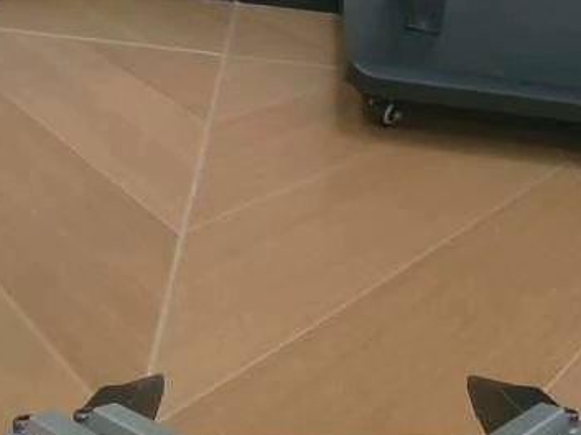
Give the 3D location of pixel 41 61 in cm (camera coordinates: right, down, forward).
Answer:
(-29.5, -18.5, 76.6)

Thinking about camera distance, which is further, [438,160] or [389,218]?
[438,160]

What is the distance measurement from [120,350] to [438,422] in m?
0.21

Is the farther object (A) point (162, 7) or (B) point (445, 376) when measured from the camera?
(A) point (162, 7)

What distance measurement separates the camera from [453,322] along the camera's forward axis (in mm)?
472

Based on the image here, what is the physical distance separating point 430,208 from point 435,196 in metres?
0.02

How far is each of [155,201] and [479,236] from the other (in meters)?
0.29

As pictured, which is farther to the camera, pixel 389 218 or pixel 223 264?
pixel 389 218

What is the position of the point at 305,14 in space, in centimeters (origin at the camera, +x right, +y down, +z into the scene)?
(2.3, -32.2, 103.2)

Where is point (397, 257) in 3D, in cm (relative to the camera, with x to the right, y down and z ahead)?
(8.8, 3.4, 53.0)

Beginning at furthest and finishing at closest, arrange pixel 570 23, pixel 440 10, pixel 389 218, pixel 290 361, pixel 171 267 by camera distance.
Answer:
1. pixel 570 23
2. pixel 440 10
3. pixel 389 218
4. pixel 171 267
5. pixel 290 361

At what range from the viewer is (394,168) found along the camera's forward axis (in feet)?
2.14

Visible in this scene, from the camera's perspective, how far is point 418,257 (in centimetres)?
53.3

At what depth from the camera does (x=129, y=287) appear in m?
0.46

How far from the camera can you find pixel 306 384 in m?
0.41

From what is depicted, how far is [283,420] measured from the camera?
15.03 inches

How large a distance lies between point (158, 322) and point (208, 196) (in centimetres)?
16.2

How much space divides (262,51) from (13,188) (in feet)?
1.42

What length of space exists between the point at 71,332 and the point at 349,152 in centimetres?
35.4

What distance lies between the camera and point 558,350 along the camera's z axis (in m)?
0.46

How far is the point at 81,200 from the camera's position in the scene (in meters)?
0.55

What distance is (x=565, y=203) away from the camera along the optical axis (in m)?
0.64

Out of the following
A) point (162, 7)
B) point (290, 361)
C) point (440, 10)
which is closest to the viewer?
point (290, 361)
